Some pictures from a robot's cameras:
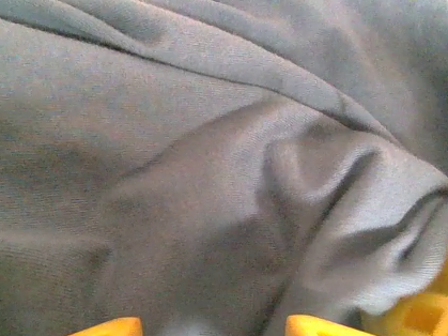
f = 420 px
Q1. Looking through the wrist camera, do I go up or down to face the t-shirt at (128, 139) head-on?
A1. up

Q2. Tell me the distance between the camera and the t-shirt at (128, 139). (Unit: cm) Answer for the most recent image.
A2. roughly 12.4 cm

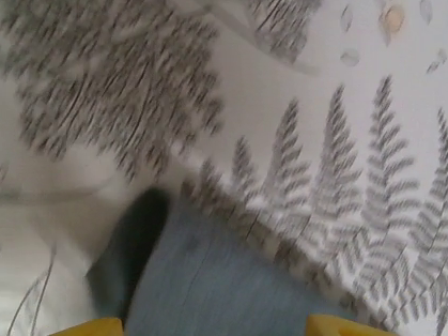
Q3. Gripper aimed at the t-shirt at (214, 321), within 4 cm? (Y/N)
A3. Y

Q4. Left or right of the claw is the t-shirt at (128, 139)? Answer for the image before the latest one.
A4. left

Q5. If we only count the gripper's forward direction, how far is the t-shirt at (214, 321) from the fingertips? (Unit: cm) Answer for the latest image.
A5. roughly 2.6 cm

